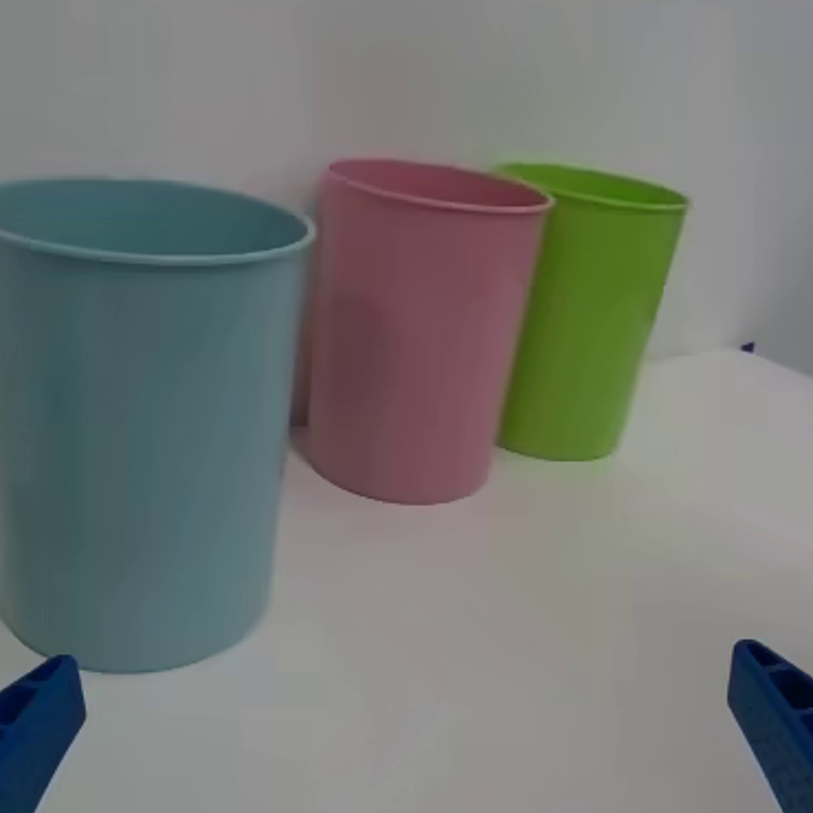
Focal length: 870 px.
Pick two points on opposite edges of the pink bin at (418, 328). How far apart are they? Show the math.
True size ~ 26.3 cm
Opposite edges: (364, 495), (442, 166)
Size in pixels = sqrt((442 - 364)**2 + (495 - 166)**2) = 338 px
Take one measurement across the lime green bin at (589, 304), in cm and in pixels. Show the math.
True size ~ 26.1 cm
Opposite edges: (591, 170), (591, 460)
Size in pixels = 460 - 170 = 290 px
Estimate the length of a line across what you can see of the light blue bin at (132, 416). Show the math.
True size ~ 26.3 cm
Opposite edges: (138, 181), (138, 673)
Size in pixels = 673 - 181 = 492 px
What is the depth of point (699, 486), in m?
0.713
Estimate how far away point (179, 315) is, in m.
0.357
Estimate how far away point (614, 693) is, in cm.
46.3
